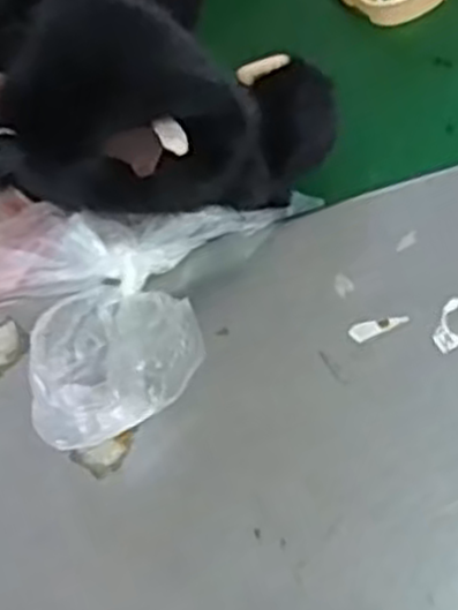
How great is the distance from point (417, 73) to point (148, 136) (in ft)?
0.567

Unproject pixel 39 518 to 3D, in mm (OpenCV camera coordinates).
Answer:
(-69, 79, 339)

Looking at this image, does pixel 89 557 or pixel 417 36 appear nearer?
pixel 89 557

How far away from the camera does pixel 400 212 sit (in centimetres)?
38.2

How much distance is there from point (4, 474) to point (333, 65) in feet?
0.795

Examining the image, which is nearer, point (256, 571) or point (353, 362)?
point (256, 571)

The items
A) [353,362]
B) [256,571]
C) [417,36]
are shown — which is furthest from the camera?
[417,36]

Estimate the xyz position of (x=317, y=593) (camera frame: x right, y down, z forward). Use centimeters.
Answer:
(3.2, 10.3, 31.9)

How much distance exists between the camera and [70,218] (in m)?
0.359

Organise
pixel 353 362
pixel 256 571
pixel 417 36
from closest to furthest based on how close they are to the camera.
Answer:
pixel 256 571 → pixel 353 362 → pixel 417 36

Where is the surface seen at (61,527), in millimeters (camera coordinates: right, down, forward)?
(-61, 82, 336)

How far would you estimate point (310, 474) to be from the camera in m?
0.337

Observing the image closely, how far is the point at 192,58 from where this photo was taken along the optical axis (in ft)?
1.093

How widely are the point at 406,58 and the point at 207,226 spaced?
15.1 cm

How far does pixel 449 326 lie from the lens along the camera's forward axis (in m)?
0.362

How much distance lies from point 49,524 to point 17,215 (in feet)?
0.421

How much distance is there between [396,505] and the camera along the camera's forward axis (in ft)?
1.086

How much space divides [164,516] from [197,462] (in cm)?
2.3

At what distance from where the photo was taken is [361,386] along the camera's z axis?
1.154 feet

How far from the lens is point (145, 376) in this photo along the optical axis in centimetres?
33.0

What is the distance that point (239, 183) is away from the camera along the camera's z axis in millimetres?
357

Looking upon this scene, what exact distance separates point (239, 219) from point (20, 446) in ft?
0.400

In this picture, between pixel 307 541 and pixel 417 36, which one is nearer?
pixel 307 541
